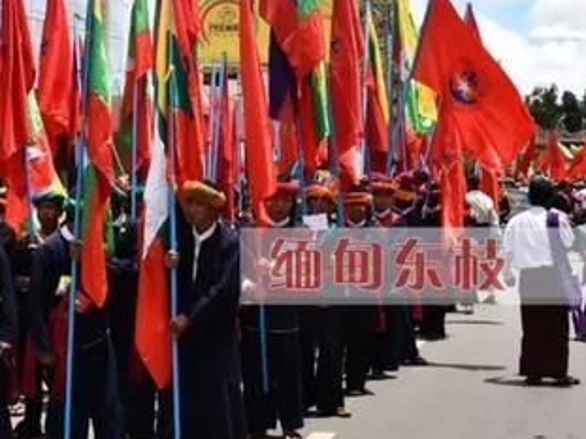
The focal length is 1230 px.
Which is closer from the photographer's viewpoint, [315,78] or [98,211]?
[98,211]

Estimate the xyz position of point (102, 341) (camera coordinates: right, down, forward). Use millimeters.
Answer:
(-1036, 665, 6723)

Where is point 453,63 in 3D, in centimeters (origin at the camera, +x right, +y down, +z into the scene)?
(141, -138, 1081)

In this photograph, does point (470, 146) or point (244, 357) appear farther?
point (470, 146)

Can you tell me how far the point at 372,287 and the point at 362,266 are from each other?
0.72ft

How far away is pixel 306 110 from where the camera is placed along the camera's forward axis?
9.24 metres

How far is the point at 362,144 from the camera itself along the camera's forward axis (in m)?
11.5

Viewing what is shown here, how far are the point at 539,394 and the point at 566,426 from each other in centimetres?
126

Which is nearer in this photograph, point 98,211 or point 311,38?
point 98,211

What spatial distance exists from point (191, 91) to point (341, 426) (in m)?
2.46

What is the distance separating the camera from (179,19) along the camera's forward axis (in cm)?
833

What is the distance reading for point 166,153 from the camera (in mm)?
6733

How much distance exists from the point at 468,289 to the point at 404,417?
5.60 meters

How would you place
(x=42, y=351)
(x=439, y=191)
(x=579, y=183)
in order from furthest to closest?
(x=579, y=183)
(x=439, y=191)
(x=42, y=351)

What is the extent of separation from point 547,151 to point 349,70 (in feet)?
67.3

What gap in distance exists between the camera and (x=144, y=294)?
6.64 meters

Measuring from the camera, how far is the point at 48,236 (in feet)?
24.8

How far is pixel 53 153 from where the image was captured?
1159 cm

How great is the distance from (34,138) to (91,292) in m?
3.89

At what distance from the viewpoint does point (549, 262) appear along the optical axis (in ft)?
33.4

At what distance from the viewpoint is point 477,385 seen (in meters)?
9.91

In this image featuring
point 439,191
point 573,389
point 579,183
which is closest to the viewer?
point 573,389

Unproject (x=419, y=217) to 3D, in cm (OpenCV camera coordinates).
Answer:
(127, -2, 1242)
